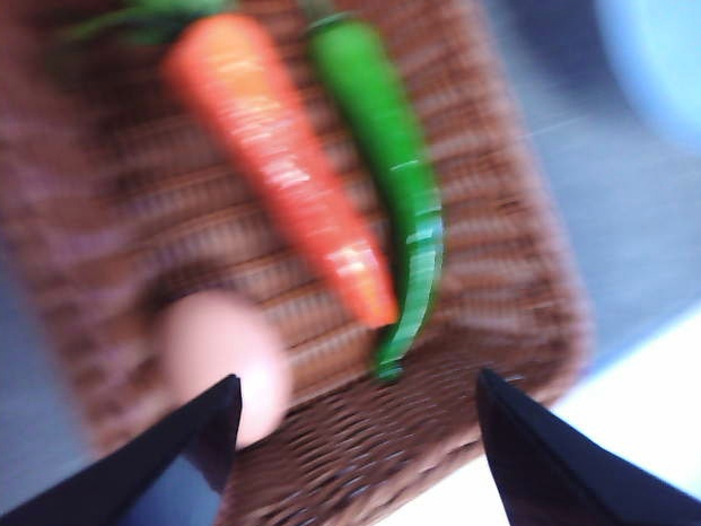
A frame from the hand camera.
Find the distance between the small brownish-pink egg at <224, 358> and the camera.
Roughly 18.9 cm.
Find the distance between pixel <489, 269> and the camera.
Roughly 25.0 cm.
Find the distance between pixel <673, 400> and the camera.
Roughly 33.2 cm.
